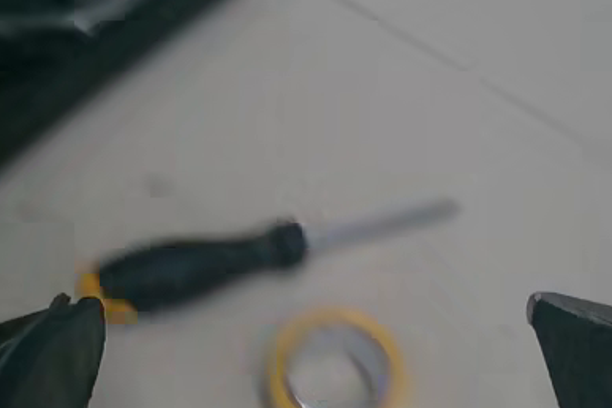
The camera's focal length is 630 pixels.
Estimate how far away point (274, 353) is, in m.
0.209
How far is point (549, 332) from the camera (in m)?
0.094
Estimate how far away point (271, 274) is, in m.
0.238
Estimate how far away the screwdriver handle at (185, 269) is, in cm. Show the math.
Physical size ≈ 7.5 cm
Edge pixels: (102, 293), (305, 235)
Size in the image = √((305 − 102)² + (293 − 235)²) = 211 px
Depth = focal length × physical size / size in the image = 630 × 7.5 / 211 = 22.4 cm
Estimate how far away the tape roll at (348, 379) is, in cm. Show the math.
Physical size ≈ 4.6 cm
Edge pixels: (268, 379), (404, 379)
Size in the image = 404 − 268 = 136 px
Depth = focal length × physical size / size in the image = 630 × 4.6 / 136 = 21.3 cm
